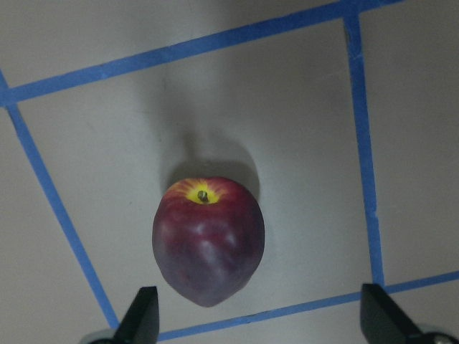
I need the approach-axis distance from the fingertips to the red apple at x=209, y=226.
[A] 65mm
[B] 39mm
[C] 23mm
B
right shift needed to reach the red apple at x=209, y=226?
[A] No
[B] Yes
A
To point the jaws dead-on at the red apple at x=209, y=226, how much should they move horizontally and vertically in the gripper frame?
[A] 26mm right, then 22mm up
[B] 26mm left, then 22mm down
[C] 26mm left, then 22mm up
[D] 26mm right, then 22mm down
C
